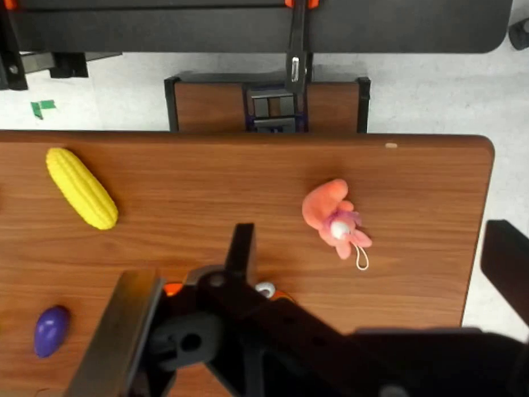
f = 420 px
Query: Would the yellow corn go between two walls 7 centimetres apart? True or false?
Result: True
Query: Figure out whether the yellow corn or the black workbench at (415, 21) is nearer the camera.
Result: black workbench
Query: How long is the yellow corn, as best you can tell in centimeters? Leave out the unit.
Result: 9.7
